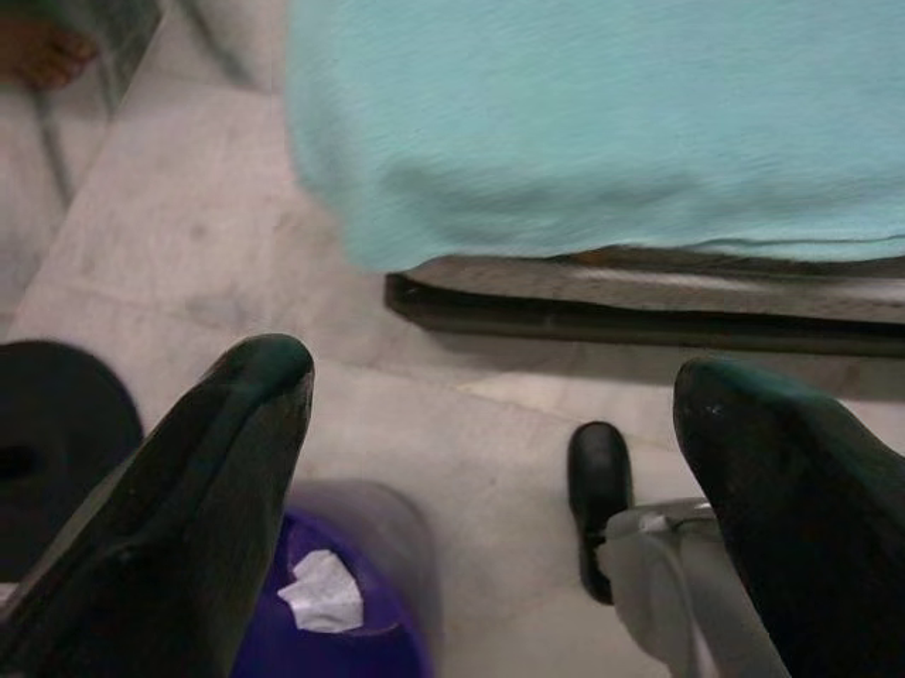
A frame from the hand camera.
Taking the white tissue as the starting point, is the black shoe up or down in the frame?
up
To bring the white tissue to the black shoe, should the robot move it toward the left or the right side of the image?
right
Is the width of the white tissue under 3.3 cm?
no
